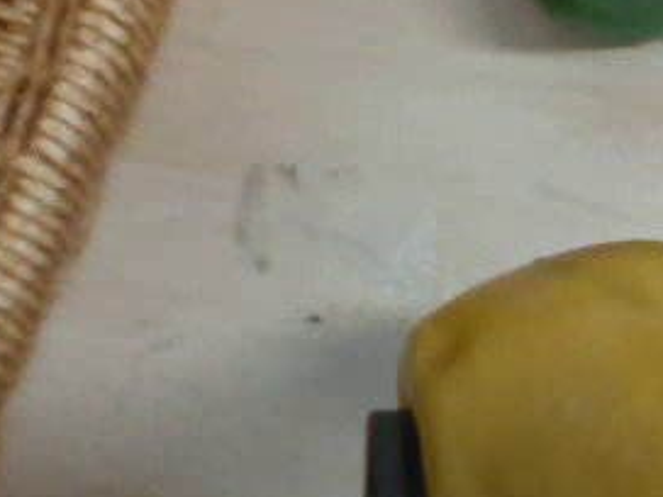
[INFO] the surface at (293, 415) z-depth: 28 centimetres
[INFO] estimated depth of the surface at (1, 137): 29 centimetres
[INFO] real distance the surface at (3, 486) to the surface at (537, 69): 13 centimetres
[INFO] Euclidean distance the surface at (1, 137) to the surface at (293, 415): 8 centimetres
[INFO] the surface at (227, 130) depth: 29 centimetres
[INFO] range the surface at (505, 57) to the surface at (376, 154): 3 centimetres
